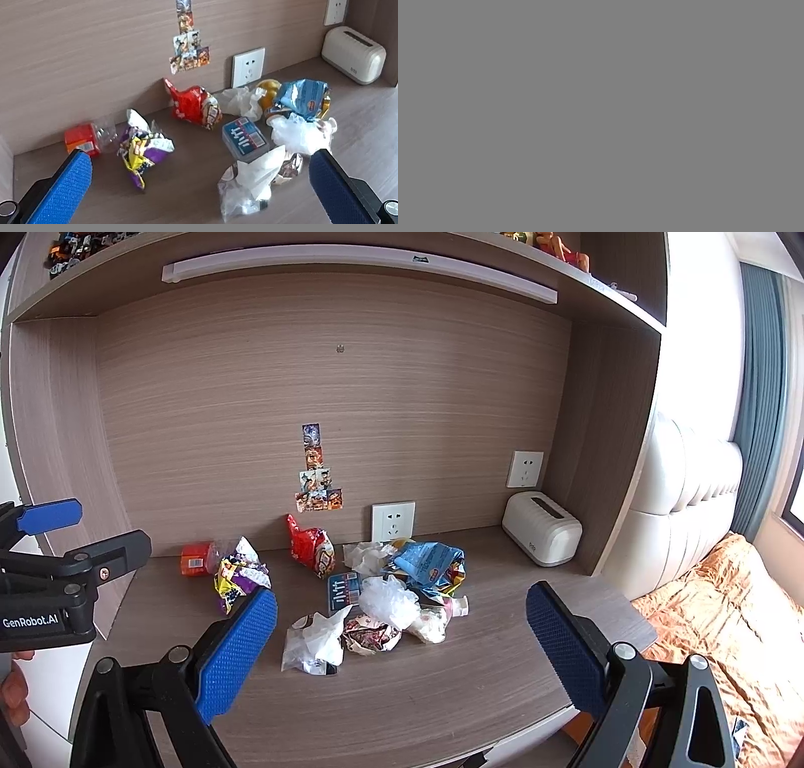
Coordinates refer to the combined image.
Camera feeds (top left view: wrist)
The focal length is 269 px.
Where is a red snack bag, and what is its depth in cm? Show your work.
Pixel: (194, 105)
Edge pixels: (169, 95), (221, 113)
Apparent size = √((221 − 169)² + (113 − 95)²) = 55 px
Actual size ≈ 10.1 cm
Distance from the camera = focal length × actual size ÷ apparent size = 269 × 10.1 ÷ 55 = 49.4 cm
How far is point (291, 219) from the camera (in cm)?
34.5
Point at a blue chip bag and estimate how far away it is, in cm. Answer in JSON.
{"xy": [304, 96], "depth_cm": 46.2}
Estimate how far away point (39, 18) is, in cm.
34.6
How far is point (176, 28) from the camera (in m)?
0.470
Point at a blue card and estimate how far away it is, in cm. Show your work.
Pixel: (244, 139)
Edge pixels: (228, 150), (258, 129)
Apparent size = √((258 − 228)² + (150 − 129)²) = 37 px
Actual size ≈ 6.3 cm
Distance from the camera = focal length × actual size ÷ apparent size = 269 × 6.3 ÷ 37 = 45.8 cm
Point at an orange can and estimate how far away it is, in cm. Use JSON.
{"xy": [80, 139], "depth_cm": 43.0}
